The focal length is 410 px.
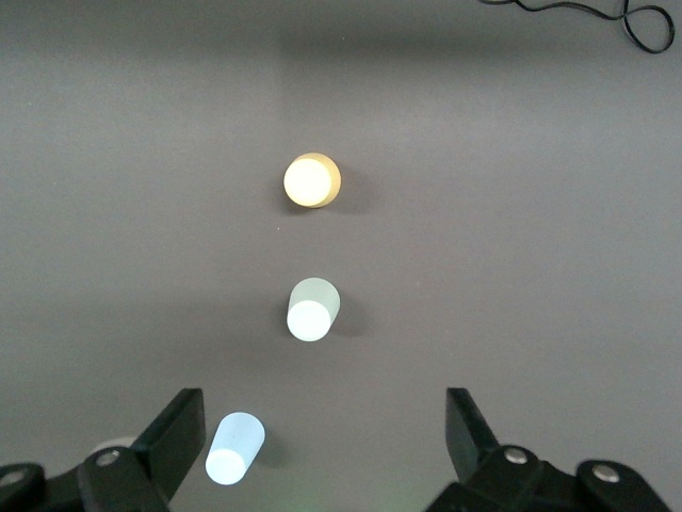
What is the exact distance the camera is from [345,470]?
67.1 centimetres

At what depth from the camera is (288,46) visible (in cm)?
55.5

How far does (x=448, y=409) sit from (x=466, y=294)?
0.485 m

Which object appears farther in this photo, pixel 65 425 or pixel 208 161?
pixel 65 425

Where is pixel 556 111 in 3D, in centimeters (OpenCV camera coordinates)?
(29.3, -20.1, 56.2)

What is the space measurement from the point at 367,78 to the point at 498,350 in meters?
0.441

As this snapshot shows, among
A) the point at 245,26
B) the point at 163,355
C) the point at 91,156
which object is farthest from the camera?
the point at 163,355

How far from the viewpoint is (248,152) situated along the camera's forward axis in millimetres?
582

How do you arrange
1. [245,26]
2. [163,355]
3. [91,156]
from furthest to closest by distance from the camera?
[163,355] > [91,156] > [245,26]

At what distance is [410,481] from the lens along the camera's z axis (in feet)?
2.205

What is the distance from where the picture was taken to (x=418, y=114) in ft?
1.864

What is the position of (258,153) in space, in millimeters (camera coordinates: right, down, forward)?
(-121, -148, 582)

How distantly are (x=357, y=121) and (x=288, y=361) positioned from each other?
0.371 meters

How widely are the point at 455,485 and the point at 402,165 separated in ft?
1.734

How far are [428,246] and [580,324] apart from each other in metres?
0.261

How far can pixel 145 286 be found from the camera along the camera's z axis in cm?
62.1

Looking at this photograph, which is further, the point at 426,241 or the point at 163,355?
the point at 163,355

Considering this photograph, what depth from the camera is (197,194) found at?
1.950 feet

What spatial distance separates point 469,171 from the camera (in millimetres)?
580

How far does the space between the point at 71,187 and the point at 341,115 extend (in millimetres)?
405

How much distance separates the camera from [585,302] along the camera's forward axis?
611 mm

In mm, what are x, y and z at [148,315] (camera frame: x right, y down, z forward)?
(-299, 88, 629)

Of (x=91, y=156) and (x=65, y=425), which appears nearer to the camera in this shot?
(x=91, y=156)
